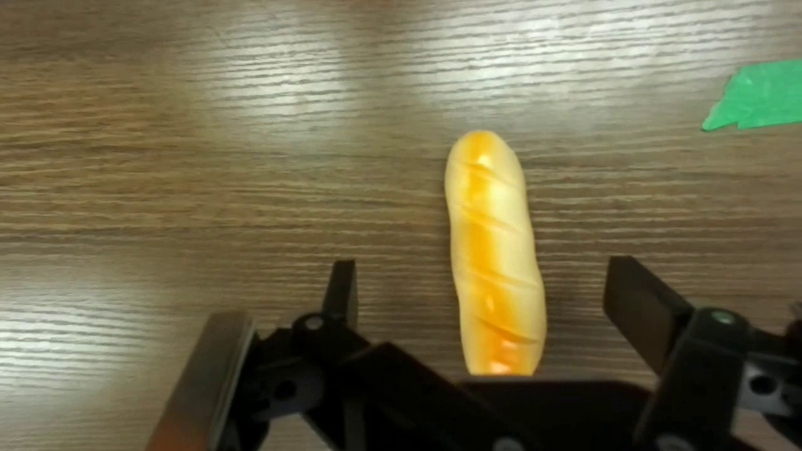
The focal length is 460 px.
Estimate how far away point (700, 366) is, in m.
0.09
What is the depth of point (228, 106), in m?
0.21
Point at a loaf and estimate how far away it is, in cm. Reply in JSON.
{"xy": [494, 251], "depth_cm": 18.3}
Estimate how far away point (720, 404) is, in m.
0.08
